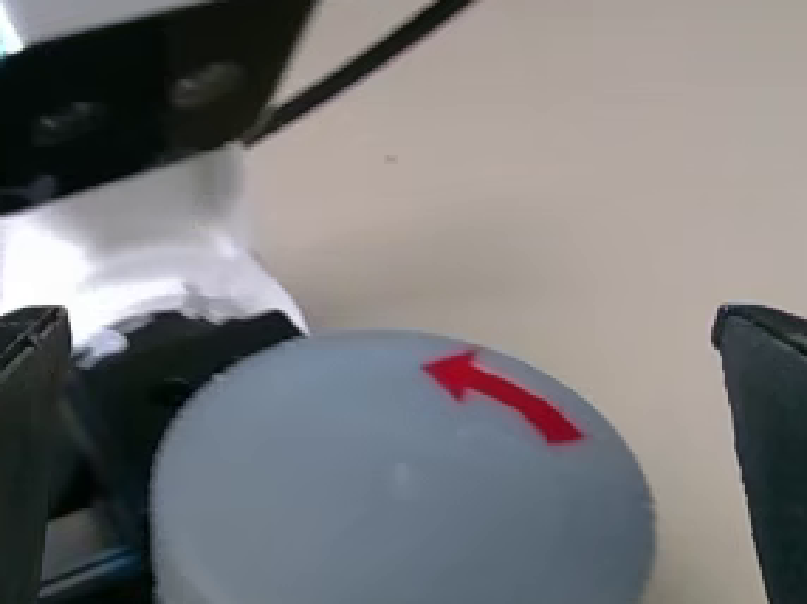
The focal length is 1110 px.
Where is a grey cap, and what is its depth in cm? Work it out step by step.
Location: (407, 529)
Opposite edges: (153, 540), (653, 540)
Size in pixels = 653 − 153 = 500 px
Actual size ≈ 4.8 cm
Depth = focal length × actual size ÷ size in pixels = 1110 × 4.8 ÷ 500 = 10.7 cm
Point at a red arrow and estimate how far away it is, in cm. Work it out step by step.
Location: (455, 373)
Opposite edges: (446, 359), (560, 442)
Size in pixels = √((560 − 446)² + (442 − 359)²) = 141 px
Actual size ≈ 1.6 cm
Depth = focal length × actual size ÷ size in pixels = 1110 × 1.6 ÷ 141 = 12.6 cm
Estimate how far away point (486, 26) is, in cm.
62.2
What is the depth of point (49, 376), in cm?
11.5
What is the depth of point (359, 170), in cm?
50.2
